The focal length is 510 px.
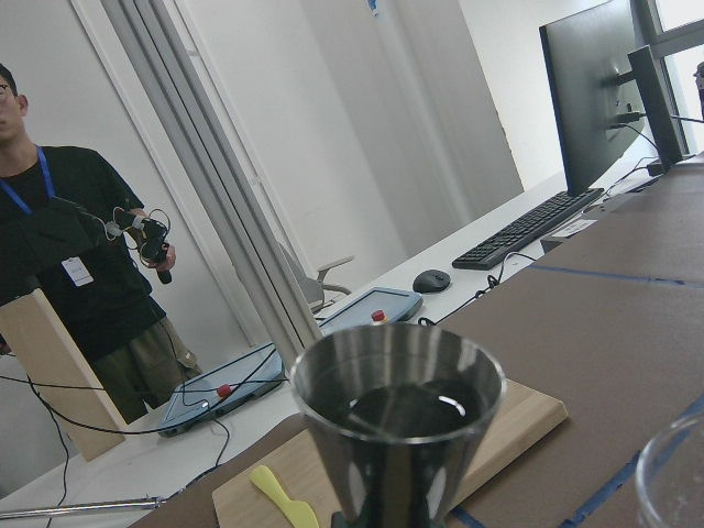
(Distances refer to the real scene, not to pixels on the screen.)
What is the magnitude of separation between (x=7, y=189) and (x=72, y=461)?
0.808 meters

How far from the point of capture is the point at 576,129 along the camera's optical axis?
966 millimetres

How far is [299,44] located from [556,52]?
2.029 m

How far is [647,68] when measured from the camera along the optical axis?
1028mm

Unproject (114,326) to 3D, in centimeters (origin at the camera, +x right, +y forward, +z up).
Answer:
(-71.8, 154.7, -18.2)

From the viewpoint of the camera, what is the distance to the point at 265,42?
102.04 inches

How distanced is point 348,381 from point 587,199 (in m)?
1.297

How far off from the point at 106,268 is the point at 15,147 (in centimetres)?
42.4

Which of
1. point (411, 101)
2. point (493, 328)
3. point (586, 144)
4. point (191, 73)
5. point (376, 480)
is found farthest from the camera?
point (411, 101)

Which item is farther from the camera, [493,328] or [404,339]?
[493,328]

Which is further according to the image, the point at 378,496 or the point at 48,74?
the point at 48,74

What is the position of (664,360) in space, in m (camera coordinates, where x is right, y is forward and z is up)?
(0.307, 0.499, -0.092)

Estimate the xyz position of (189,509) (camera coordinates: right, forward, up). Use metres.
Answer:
(-0.193, 0.607, -0.290)

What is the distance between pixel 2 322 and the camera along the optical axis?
3.545ft

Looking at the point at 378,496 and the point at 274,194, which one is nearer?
the point at 378,496

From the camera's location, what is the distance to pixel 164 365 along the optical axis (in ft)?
5.323

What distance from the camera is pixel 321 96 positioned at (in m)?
2.725

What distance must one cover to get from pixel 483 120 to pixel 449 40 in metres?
0.401

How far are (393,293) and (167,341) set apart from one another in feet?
2.695

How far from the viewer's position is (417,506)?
0.162 m

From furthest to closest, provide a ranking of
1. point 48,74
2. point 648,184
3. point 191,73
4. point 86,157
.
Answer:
point 48,74, point 86,157, point 648,184, point 191,73

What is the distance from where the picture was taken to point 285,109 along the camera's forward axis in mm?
2649

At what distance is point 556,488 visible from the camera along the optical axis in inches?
16.27
